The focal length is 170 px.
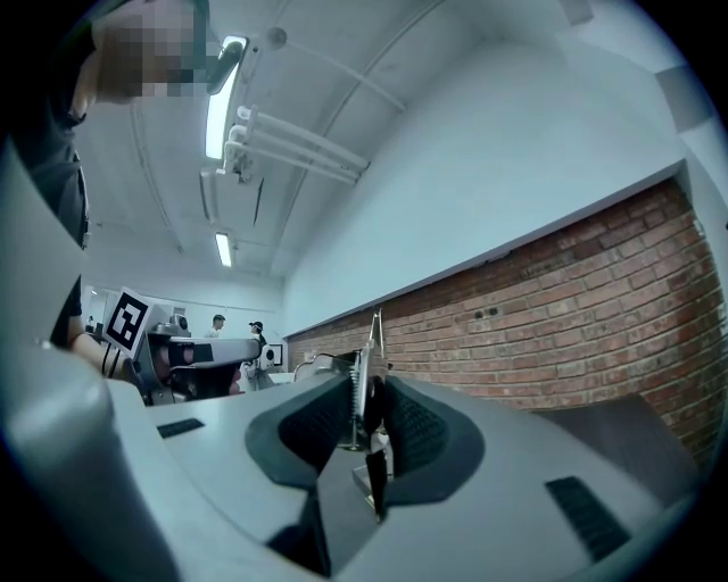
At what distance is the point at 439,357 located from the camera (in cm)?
83.1

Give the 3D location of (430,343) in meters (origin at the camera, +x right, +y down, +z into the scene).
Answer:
(0.343, 0.283, 0.891)

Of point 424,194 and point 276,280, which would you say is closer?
point 424,194

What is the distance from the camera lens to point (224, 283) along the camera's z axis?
11.626 feet

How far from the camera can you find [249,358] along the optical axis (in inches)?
6.58

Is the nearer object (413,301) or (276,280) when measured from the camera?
(413,301)

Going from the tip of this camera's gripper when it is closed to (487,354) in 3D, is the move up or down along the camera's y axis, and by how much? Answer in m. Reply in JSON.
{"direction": "down", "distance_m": 0.218}

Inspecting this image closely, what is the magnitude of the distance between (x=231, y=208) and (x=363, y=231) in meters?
1.742

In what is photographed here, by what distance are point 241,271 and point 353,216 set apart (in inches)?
153.33

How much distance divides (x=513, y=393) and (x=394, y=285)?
31.38 inches

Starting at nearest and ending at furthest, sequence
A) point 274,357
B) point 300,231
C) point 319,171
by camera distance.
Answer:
point 319,171, point 300,231, point 274,357

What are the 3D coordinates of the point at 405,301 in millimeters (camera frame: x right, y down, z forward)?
(240, 60, 1081)

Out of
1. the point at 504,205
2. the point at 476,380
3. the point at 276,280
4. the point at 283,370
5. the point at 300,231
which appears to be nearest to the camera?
the point at 504,205

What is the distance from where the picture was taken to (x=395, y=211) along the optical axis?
1.073 meters

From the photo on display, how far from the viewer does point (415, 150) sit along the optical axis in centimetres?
95.6

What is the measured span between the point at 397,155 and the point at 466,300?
1.183 m

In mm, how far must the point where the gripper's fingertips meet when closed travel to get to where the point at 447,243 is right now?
790

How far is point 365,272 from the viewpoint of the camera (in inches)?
49.88

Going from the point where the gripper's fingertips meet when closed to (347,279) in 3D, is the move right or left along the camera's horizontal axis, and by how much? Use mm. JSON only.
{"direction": "left", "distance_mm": 171}

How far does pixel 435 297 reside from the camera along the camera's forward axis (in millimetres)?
910

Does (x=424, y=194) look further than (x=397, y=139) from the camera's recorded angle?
No

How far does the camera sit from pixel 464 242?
26.47 inches

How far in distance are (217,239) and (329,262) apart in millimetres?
2127

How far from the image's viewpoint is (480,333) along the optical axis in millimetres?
683

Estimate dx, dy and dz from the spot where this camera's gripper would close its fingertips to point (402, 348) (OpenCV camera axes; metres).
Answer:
(0.224, 0.303, 0.945)

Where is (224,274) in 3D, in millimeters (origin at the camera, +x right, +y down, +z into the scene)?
(-3624, -455, 3598)

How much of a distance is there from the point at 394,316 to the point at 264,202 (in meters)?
2.488
